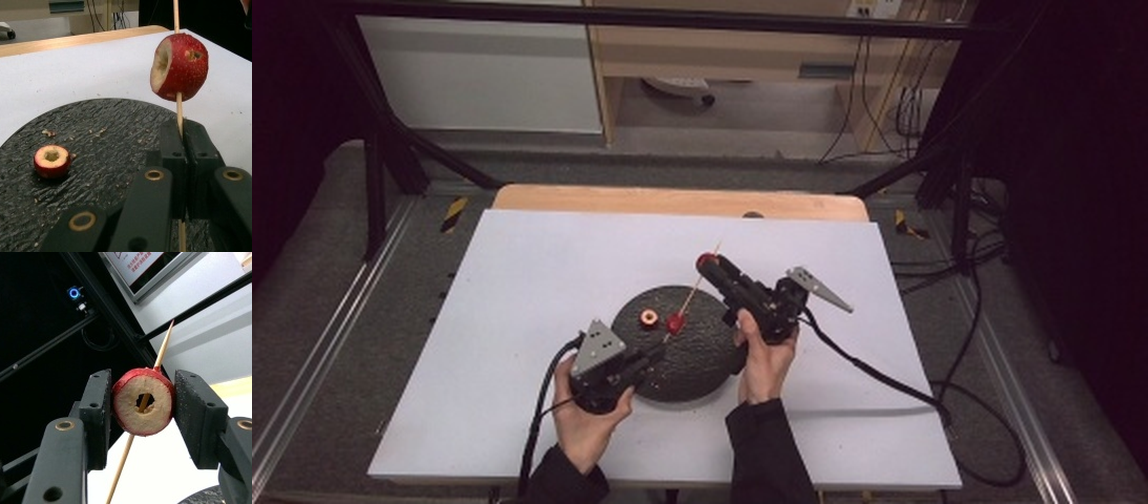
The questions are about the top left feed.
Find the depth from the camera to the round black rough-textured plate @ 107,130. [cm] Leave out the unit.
25.8
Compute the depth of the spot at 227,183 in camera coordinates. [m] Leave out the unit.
0.062
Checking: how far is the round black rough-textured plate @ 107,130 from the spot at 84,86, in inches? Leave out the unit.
4.4
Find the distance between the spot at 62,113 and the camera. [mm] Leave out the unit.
262
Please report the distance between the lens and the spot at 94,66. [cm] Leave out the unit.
39.0
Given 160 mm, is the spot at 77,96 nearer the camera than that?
No.
